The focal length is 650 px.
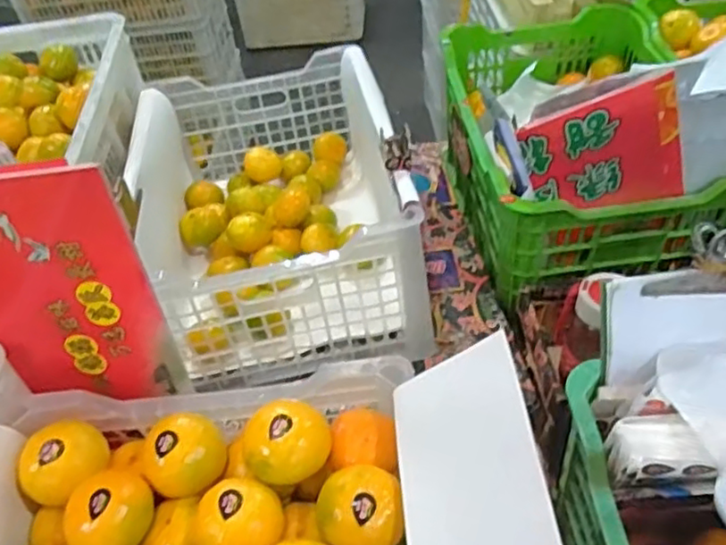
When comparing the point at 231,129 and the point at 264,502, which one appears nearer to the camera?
the point at 264,502

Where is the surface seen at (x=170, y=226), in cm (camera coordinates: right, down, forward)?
(-28.0, -6.7, 93.7)

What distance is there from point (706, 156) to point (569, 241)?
0.572 feet

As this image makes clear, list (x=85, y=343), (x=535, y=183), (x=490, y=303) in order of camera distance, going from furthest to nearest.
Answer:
(x=490, y=303)
(x=535, y=183)
(x=85, y=343)

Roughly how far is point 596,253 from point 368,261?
29.5 centimetres

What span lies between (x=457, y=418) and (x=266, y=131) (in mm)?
790

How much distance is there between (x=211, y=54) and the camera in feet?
7.38

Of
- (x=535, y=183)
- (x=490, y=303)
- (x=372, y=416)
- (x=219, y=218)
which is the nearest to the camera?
(x=372, y=416)

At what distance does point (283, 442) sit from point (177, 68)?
1.99 m

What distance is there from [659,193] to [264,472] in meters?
0.54

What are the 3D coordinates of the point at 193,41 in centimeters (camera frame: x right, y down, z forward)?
(-56.8, -77.3, 216.0)

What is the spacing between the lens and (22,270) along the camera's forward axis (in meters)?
0.64

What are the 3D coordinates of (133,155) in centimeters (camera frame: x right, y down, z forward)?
(-31.2, -15.9, 87.9)

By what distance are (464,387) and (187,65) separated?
6.705 ft

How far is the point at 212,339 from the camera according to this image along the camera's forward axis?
2.512 feet

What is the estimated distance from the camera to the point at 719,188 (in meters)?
0.75

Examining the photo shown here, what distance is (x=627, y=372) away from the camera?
1.814 ft

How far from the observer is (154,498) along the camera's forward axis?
1.737 ft

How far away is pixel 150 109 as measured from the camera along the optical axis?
990 millimetres

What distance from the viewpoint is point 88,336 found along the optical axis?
598 mm

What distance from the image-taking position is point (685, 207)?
0.76m

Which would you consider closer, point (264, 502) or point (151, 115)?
point (264, 502)

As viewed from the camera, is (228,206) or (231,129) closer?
(228,206)
